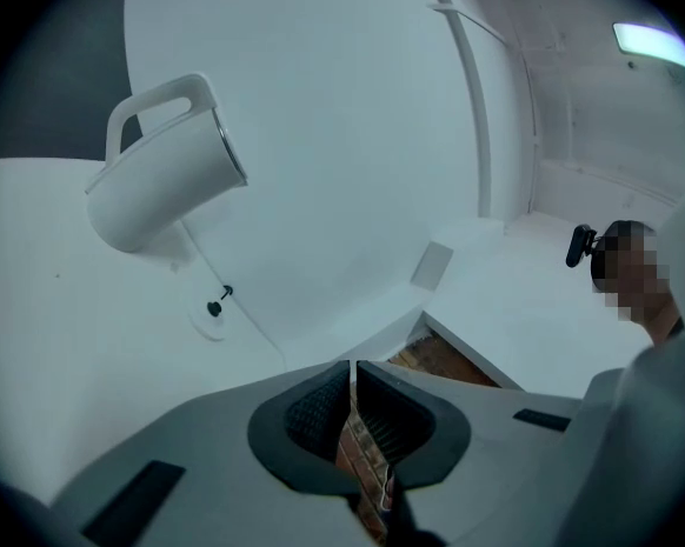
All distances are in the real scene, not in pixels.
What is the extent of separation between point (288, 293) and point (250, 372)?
0.894ft

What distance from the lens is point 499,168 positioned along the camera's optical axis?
70.4 cm

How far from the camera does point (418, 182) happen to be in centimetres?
61.0

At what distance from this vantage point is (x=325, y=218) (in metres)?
0.530

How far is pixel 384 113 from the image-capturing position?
449 millimetres

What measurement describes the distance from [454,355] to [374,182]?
0.744 metres

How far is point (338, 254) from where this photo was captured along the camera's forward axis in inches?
23.60

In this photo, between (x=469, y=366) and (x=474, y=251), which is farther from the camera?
(x=474, y=251)

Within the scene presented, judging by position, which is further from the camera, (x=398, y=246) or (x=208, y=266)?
(x=398, y=246)

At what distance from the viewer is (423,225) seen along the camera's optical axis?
705mm

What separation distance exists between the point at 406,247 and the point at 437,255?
5.77 inches

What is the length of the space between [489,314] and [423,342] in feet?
1.006

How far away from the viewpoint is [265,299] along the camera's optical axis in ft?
1.822

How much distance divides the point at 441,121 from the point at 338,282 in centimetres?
78.1

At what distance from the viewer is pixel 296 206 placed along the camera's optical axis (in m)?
0.481

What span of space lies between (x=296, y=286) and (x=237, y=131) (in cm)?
47.8

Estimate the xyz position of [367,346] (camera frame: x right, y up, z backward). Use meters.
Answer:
(0.095, -0.279, -0.644)

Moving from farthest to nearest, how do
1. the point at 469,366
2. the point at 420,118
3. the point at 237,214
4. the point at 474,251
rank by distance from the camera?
the point at 474,251 → the point at 469,366 → the point at 420,118 → the point at 237,214

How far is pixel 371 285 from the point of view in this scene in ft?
2.357

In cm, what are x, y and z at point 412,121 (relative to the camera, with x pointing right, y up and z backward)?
(24.3, 54.3, -49.3)

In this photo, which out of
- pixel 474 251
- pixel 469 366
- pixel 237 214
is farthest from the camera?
pixel 474 251

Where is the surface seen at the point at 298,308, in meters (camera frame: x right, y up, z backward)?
(-0.158, -0.126, -0.621)

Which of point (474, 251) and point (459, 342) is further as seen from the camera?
point (474, 251)
